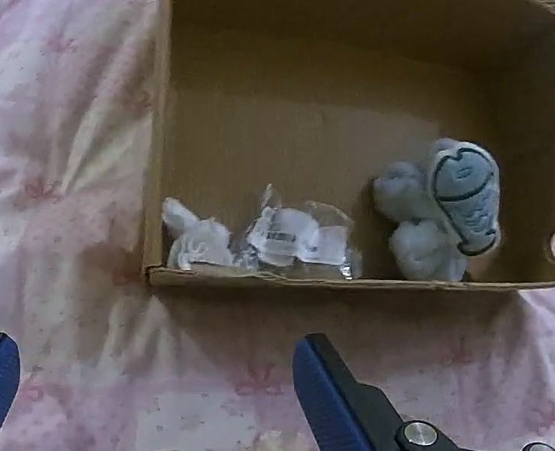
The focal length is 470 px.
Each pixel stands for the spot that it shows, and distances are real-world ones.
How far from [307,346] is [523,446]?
0.23 metres

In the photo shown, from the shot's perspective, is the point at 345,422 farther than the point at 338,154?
No

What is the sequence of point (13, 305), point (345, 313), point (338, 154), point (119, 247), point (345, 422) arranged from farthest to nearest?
point (338, 154) > point (345, 313) > point (119, 247) > point (13, 305) > point (345, 422)

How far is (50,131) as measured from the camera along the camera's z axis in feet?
0.90

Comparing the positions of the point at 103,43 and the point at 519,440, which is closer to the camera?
the point at 519,440

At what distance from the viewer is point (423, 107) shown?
334 millimetres

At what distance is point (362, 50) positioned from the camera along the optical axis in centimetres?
32.9

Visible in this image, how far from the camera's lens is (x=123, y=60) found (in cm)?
32.0

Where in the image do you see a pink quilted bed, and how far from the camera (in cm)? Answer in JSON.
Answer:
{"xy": [10, 122], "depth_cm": 26.4}

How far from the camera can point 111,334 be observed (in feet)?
0.73

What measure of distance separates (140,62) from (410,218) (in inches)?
8.72

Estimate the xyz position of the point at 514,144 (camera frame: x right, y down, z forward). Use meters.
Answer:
(0.194, -0.060, 0.337)

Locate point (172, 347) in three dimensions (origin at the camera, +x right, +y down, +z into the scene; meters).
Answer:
(-0.052, 0.063, 0.230)

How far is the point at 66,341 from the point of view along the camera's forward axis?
209 millimetres

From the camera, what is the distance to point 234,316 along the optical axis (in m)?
0.25

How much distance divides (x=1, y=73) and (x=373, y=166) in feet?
0.88

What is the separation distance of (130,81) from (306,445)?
26.4 cm

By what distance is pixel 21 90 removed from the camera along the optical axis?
0.28 m
